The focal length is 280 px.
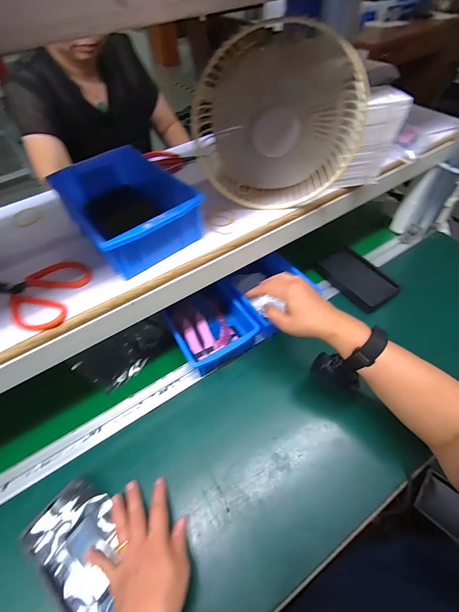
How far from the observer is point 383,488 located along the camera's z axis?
404 millimetres

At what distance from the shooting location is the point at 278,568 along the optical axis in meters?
0.357

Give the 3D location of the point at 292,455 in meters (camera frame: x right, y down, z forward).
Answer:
(0.095, 0.225, 0.422)

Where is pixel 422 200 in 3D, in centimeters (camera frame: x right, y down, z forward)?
(42.6, -23.2, 61.7)

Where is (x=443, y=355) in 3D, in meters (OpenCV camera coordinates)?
(0.496, 0.113, 0.648)

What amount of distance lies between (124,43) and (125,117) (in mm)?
166

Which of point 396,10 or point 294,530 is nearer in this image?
point 294,530

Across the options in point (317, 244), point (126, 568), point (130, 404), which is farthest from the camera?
point (317, 244)

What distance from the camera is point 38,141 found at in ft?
2.095

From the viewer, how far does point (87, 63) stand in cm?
68.8

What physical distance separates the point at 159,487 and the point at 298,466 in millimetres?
202

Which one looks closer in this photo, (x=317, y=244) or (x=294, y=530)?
(x=294, y=530)

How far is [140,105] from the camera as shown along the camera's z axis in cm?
83.9

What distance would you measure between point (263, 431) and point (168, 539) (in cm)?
21.1

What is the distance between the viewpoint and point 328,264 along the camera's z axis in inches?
24.69

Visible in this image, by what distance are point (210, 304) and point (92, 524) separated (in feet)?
1.240

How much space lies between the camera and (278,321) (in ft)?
1.325

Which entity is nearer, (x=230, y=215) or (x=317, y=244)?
(x=230, y=215)

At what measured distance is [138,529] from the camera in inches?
13.90

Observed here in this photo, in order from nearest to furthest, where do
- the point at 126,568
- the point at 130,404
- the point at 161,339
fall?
1. the point at 126,568
2. the point at 130,404
3. the point at 161,339

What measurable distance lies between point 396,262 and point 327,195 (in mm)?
411

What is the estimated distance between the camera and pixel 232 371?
52.3 cm

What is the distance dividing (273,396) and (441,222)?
587mm
